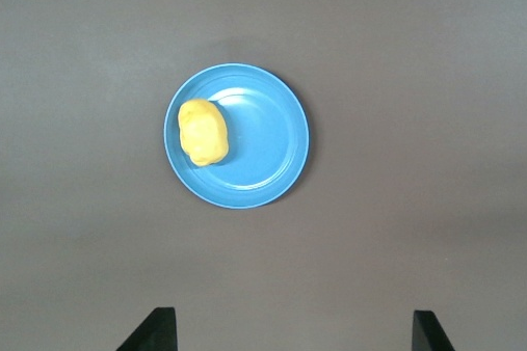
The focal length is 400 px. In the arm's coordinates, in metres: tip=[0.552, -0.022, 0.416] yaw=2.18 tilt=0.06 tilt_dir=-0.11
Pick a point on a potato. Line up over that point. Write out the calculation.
Potato: at (205, 132)
Where the gripper would land: (326, 166)
Error right in the image ≈ -0.154 m
Error up in the image ≈ 0.054 m
Image right, in the arm's axes = (cos(yaw), sin(yaw)) = (cos(2.18), sin(2.18)) = (-0.572, 0.820)
Image up, in the arm's axes = (-sin(yaw), cos(yaw)) = (-0.820, -0.572)
Move = error right × image right + error up × image up = -0.154 × (-0.572, 0.820) + 0.054 × (-0.820, -0.572) = (0.044, -0.157) m
Target = tip + move = (0.552, -0.022) + (0.044, -0.157) = (0.596, -0.179) m
Length of the move = √(0.044² + (-0.157)²) = 0.163 m
Lined up already (within 0.02 m)? 0.163 ≥ 0.02, so no
